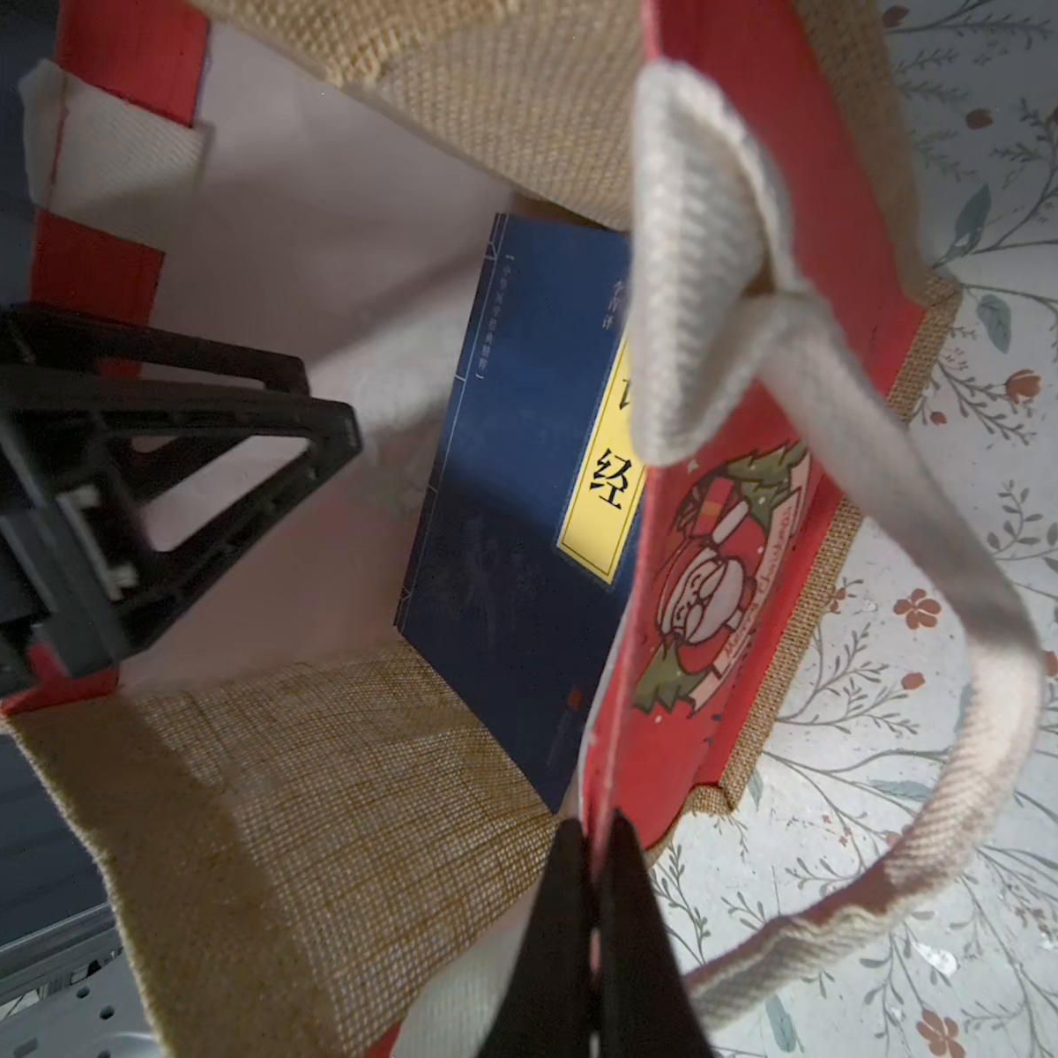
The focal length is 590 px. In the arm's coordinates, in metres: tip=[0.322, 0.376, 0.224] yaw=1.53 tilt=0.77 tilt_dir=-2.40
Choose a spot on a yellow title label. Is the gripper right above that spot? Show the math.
Yellow title label: pixel (600, 489)
Where the gripper would land: (872, 665)
Gap right in the picture ≈ -0.059 m
Gap up in the picture ≈ 0.066 m
Picture right, in the arm's axes = (cos(yaw), sin(yaw)) = (cos(1.53), sin(1.53)) = (0.041, 0.999)
Picture up, in the arm's axes = (-sin(yaw), cos(yaw)) = (-0.999, 0.041)
Move = gap right × picture right + gap up × picture up = -0.059 × (0.041, 0.999) + 0.066 × (-0.999, 0.041) = (-0.068, -0.056) m
New position = tip + move = (0.322, 0.376) + (-0.068, -0.056) = (0.254, 0.320) m
Length of the move = √((-0.068)² + (-0.056)²) = 0.088 m
Lined up (within 0.02 m)? 0.088 ≥ 0.02, so no
